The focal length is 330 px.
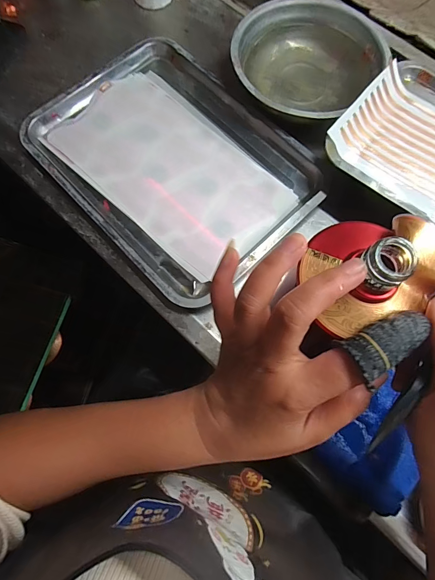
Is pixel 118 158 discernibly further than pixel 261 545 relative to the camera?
Yes

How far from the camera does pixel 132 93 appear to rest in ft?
1.48

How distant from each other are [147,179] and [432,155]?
0.35m

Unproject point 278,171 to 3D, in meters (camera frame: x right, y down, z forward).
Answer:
(0.079, -0.154, 0.419)

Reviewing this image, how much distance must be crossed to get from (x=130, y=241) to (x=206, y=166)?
142mm

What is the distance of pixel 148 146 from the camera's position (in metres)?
0.43

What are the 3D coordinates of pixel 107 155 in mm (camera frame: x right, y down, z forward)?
(-143, -176, 424)

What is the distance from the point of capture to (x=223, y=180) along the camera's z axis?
415mm

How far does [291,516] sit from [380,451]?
10.1 cm

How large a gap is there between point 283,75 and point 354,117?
148 mm

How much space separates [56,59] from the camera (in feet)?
1.61

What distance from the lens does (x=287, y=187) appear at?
0.41 meters

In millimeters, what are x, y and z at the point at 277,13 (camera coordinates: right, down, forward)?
(81, -375, 436)

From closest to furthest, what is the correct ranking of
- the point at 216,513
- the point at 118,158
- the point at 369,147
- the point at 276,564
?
the point at 276,564
the point at 216,513
the point at 369,147
the point at 118,158

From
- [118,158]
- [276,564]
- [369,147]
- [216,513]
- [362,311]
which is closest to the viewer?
[362,311]

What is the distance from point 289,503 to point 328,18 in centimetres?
58.2

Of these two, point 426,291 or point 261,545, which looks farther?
point 261,545

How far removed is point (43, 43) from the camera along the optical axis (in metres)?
0.49

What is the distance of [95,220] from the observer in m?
0.38

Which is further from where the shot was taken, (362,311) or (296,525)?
(296,525)

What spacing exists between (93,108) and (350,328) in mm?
445

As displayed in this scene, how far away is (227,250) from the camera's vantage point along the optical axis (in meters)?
0.20

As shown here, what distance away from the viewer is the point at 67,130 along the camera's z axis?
432mm
